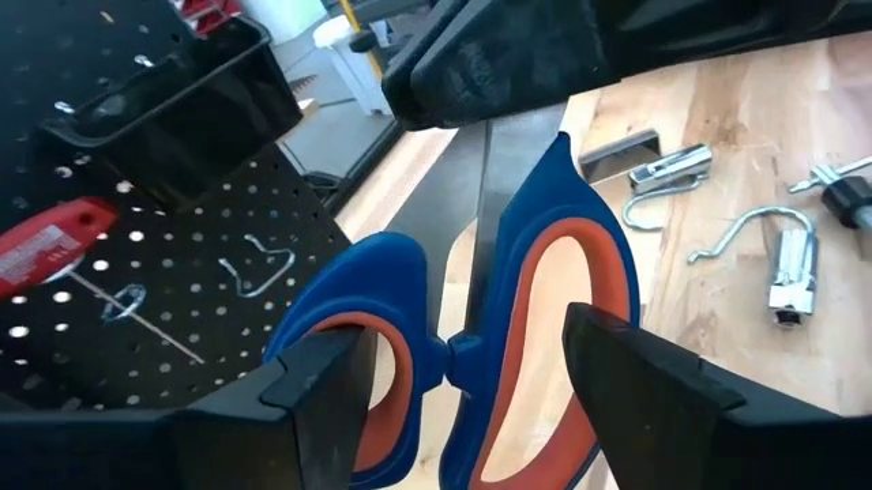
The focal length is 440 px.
Input: The red screwdriver at pixel <48, 245> is on the left or the right of the end effector?
Output: Left.
Input: How far does the arm still need to advance before the fingertips are even with the red screwdriver at pixel <48, 245>?
Output: About 101 mm.
